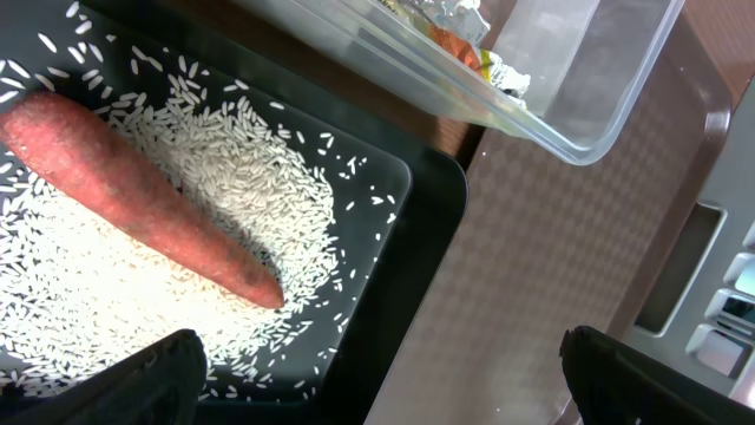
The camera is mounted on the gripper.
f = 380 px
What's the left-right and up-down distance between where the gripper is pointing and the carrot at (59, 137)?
Left: 10.5 centimetres, up: 4.0 centimetres
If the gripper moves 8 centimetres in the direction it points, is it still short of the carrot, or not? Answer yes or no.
No
